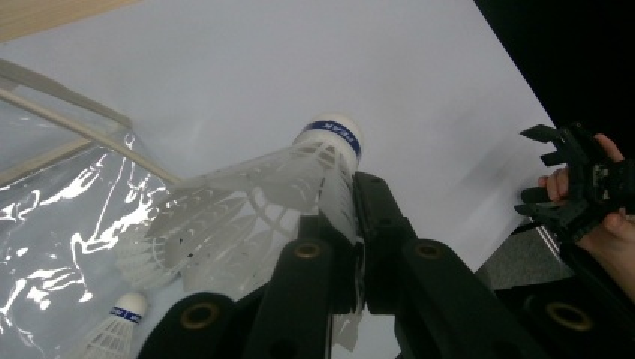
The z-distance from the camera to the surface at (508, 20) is fifty-six centimetres.
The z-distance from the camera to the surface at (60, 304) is twenty-nine centimetres.
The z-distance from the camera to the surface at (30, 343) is twenty-eight centimetres.
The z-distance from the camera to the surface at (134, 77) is thirty-four centimetres.
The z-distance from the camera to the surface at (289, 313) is six centimetres.
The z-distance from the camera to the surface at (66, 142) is thirty-one centimetres.
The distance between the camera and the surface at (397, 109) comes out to forty-five centimetres.
